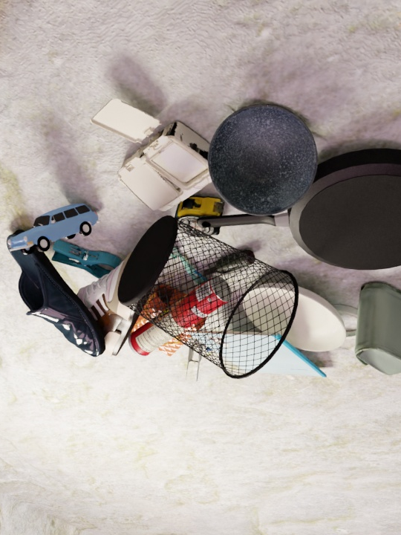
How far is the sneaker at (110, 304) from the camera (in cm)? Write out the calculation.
Opposite edges: (116, 267), (115, 355)
Actual span across the view ≈ 15.1 cm
Span in the image = sqrt((116 - 115)^2 + (355 - 267)^2) = 88 px
Focal length ≈ 680 px
Depth = focal length * actual span / span in the image = 680 * 15.1 / 88 = 116.7 cm
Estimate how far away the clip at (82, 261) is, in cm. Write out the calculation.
Opposite edges: (52, 245), (113, 269)
Actual span across the view ≈ 11.4 cm
Span in the image = sqrt((113 - 52)^2 + (269 - 245)^2) = 66 px
Depth = focal length * actual span / span in the image = 680 * 11.4 / 66 = 117.5 cm
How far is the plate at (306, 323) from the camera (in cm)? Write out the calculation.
Opposite edges: (247, 295), (345, 340)
Actual span across the view ≈ 18.4 cm
Span in the image = sqrt((345 - 247)^2 + (340 - 295)^2) = 108 px
Depth = focal length * actual span / span in the image = 680 * 18.4 / 108 = 115.9 cm
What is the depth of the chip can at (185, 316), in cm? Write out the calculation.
Opposite edges: (135, 352), (228, 285)
Actual span across the view ≈ 20.0 cm
Span in the image = sqrt((228 - 135)^2 + (352 - 285)^2) = 115 px
Depth = focal length * actual span / span in the image = 680 * 20.0 / 115 = 118.3 cm
